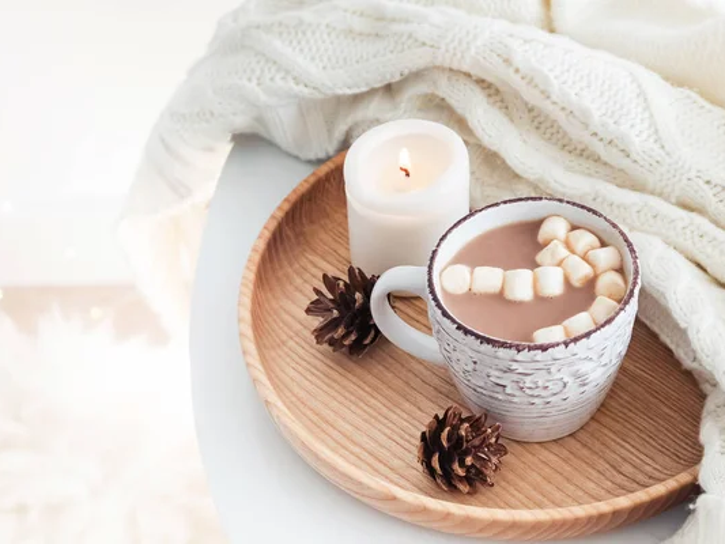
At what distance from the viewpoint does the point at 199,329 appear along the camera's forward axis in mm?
720

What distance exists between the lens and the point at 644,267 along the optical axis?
2.03 feet

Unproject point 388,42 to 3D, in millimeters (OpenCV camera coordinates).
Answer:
(19, -168, 728)

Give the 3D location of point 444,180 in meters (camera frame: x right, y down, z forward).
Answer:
(0.05, -0.06, 0.66)

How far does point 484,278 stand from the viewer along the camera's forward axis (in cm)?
58

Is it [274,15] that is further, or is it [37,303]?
[37,303]

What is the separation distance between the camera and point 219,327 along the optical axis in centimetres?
72

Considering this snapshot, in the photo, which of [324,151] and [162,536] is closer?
[324,151]

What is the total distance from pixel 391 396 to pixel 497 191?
0.18 m

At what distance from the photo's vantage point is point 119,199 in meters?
1.50

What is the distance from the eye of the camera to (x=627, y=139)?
2.09 ft

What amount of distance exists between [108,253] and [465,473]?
1015 millimetres

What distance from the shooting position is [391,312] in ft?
2.05

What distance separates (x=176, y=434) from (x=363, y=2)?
0.74 m

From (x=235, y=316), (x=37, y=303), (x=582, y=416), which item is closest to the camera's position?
(x=582, y=416)

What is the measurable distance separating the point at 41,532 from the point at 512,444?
2.66 ft

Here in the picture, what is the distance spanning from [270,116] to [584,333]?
360mm

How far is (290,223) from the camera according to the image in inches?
30.4

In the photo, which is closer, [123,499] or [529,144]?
[529,144]

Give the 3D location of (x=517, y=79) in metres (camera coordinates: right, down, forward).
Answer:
(0.11, -0.13, 0.67)

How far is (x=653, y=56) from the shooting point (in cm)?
69

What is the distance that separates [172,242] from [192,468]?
41 centimetres

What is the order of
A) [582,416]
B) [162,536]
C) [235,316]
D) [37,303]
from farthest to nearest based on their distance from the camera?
[37,303]
[162,536]
[235,316]
[582,416]
